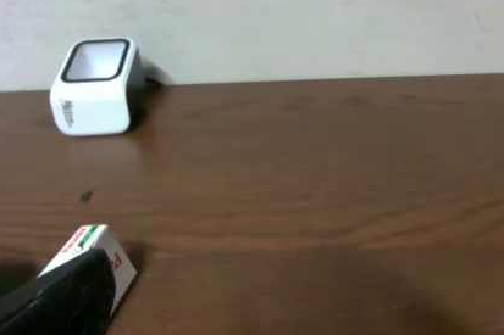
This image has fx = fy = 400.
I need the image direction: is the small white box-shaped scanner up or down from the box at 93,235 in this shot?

Up

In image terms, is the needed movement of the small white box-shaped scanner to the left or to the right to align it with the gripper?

Right

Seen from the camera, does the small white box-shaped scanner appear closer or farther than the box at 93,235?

Farther

